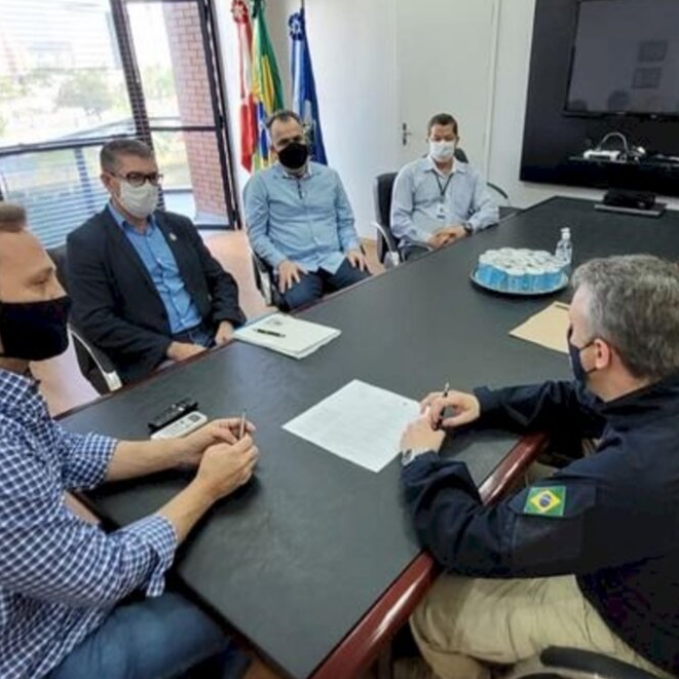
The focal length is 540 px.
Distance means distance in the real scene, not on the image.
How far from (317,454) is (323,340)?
51 cm

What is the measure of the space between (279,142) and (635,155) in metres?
2.31

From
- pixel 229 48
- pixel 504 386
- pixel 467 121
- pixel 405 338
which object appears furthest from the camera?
pixel 229 48

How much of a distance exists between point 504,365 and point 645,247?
1.37 metres

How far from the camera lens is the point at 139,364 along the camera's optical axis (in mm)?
1984

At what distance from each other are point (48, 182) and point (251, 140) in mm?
1678

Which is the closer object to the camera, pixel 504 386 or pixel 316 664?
pixel 316 664

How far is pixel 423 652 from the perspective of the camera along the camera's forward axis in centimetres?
117

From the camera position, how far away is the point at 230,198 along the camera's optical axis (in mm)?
5507

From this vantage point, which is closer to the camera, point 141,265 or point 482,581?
point 482,581

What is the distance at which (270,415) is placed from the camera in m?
1.25

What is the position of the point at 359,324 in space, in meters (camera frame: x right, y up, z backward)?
(0.07, 0.05, -1.67)

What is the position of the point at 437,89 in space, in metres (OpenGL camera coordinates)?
(0.77, 1.95, -4.20)

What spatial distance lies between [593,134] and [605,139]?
94mm

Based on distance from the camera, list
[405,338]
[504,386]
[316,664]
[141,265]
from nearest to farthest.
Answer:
[316,664], [504,386], [405,338], [141,265]

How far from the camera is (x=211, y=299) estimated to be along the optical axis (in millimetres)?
2274

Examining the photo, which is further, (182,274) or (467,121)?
(467,121)

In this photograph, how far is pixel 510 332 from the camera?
5.11 feet

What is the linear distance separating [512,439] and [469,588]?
312 mm

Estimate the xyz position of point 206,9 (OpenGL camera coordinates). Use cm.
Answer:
(-114, 289, -486)

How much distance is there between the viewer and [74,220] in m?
4.68

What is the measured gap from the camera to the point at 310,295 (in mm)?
2651

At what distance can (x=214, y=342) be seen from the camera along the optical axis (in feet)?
7.37
